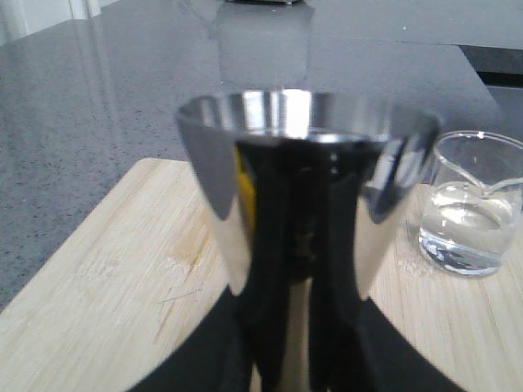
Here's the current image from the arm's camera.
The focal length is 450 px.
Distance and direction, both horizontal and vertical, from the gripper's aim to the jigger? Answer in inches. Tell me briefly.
That's 0.1 inches right and 2.0 inches up.
